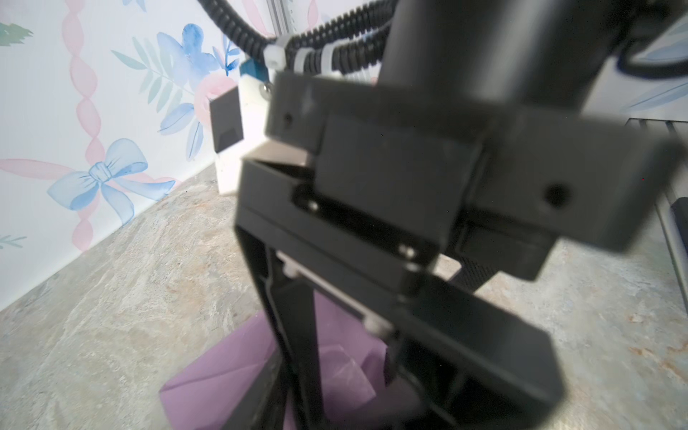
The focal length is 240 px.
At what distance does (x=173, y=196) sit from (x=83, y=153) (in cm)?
13.8

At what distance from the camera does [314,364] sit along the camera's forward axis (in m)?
0.08

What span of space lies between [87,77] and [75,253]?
275 millimetres

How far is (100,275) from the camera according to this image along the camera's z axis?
1.182 ft

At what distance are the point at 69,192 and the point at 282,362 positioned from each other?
21.06 inches

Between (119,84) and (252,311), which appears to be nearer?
(252,311)

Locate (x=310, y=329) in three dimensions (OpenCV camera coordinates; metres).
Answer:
(-0.009, 0.032, 0.076)

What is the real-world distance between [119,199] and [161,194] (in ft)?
0.23

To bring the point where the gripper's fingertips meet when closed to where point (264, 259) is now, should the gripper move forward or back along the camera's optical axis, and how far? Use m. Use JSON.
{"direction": "back", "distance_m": 0.032}

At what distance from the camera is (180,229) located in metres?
0.40

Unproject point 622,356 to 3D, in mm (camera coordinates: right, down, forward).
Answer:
(235, 105, 199)

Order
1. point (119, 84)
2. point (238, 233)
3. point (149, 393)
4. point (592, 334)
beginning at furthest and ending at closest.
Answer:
point (119, 84) > point (149, 393) > point (592, 334) > point (238, 233)

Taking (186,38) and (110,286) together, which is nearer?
(110,286)

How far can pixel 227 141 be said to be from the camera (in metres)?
0.11

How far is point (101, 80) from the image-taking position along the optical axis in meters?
0.40

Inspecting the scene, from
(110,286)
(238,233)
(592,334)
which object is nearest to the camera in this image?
(238,233)

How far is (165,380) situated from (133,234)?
27.8cm

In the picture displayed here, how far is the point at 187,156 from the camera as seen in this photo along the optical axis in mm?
535

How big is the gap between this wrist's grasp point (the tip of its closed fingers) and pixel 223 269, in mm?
284

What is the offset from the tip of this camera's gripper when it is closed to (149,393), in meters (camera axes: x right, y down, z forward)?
(-0.185, 0.109, 0.143)

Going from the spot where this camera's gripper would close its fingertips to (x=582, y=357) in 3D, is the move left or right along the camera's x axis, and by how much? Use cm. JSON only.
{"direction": "right", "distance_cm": 20.6}

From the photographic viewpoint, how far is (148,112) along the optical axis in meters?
0.46

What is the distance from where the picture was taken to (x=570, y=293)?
9.39 inches

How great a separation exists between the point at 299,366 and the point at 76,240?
0.56 m

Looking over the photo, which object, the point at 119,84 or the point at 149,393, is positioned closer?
the point at 149,393

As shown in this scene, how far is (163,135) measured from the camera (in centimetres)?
48.9

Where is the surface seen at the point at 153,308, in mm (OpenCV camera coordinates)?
(-234, 104, 304)
